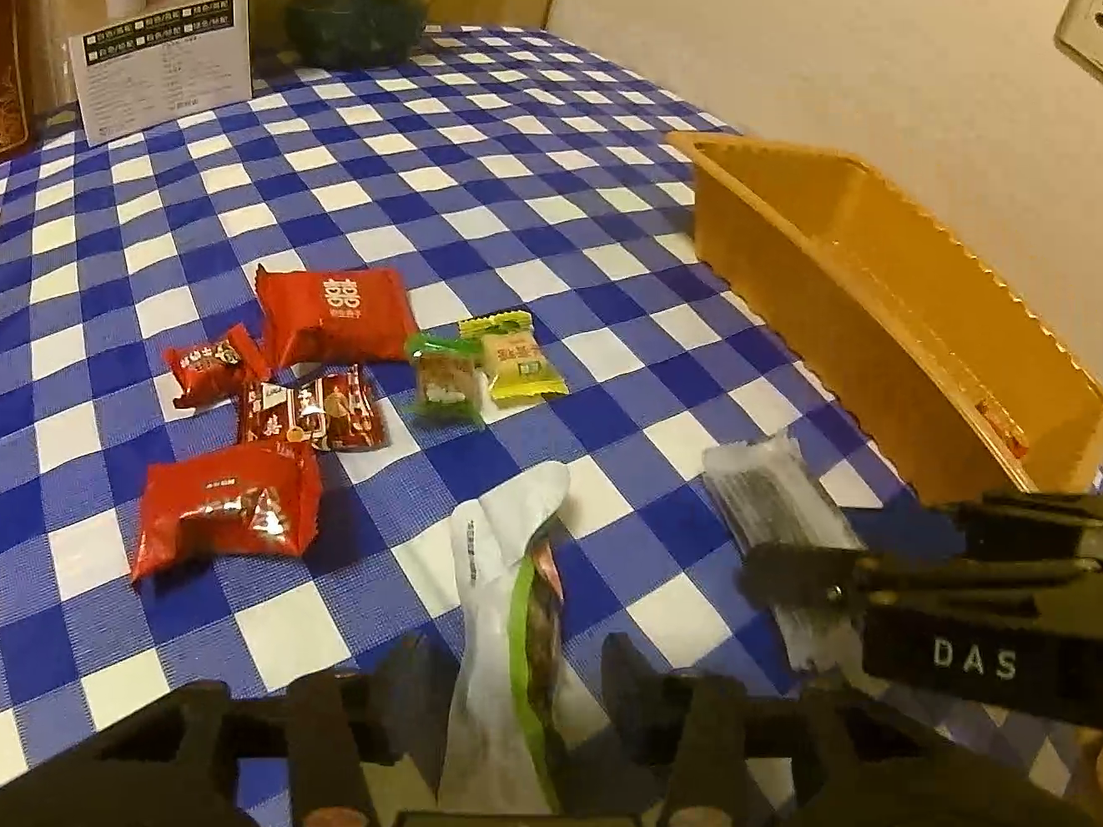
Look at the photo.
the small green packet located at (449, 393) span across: 0.022 m
